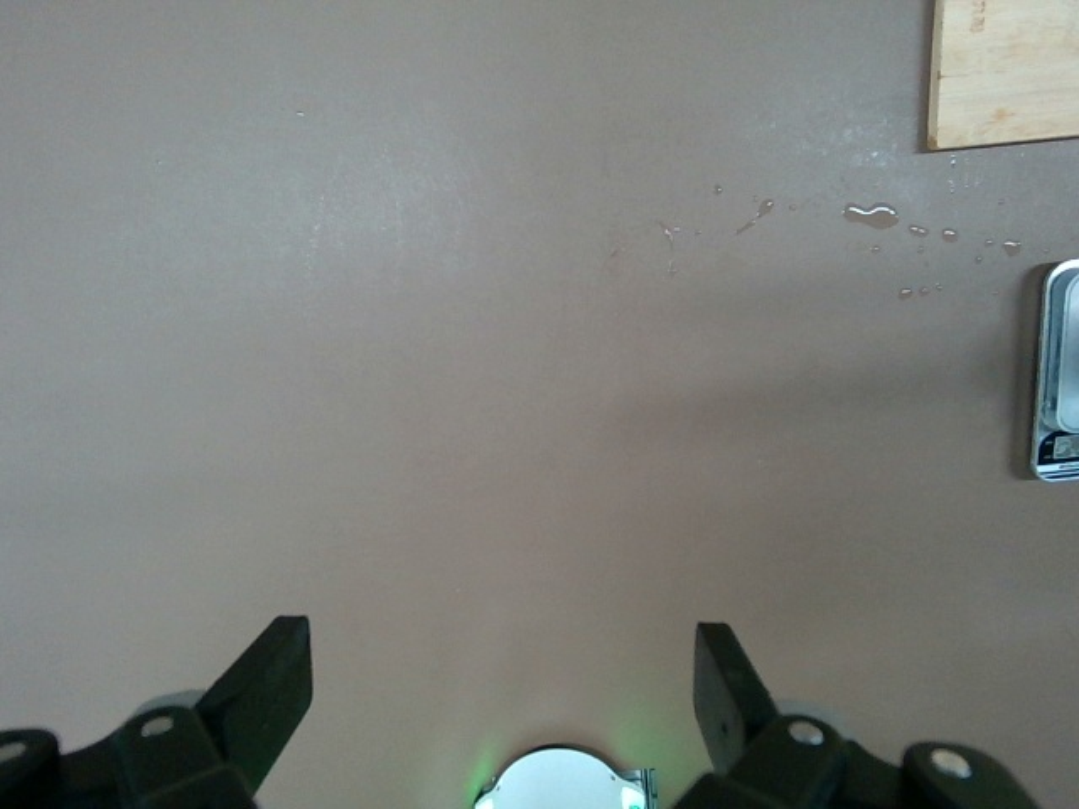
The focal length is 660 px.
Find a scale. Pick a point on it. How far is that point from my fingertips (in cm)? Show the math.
Where the fingertips would meet: pixel (503, 658), depth ≈ 16.4 cm
Scale: pixel (1054, 454), depth ≈ 59.5 cm
Ahead = object depth - fingertip depth = 59.5 - 16.4 = 43.1 cm
Right of the fingertips ≈ 47.9 cm
Down from the fingertips ≈ -2.3 cm
Straight-line distance = √(ahead² + right² + down²) = √(43.1² + 47.9² + (-2.3)²) = 64.5 cm
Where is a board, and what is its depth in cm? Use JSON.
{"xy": [1005, 54], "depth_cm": 52.0}
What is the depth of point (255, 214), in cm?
56.8
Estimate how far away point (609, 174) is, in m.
0.56
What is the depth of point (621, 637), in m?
0.67
